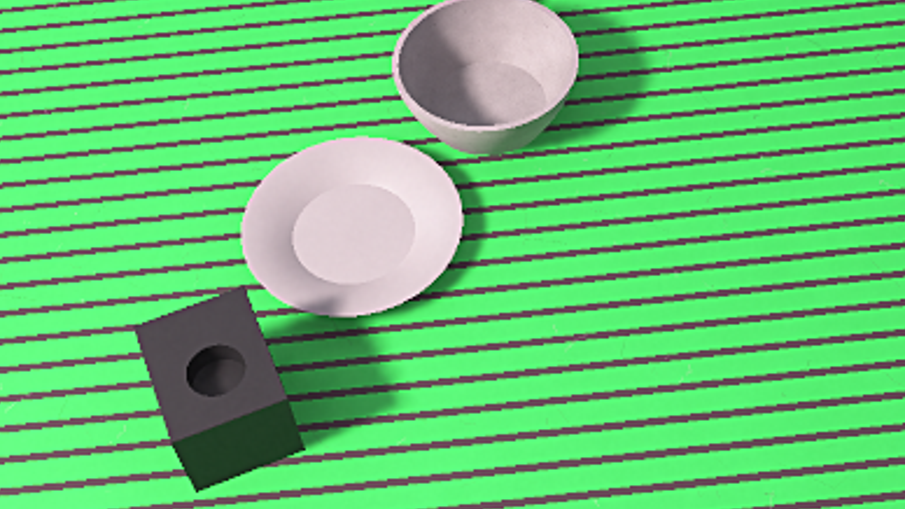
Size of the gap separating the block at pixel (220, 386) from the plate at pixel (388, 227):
24 millimeters
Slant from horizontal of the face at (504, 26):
68 degrees
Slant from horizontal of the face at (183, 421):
1 degree
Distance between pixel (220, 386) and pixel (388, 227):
174 millimeters
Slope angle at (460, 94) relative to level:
0 degrees
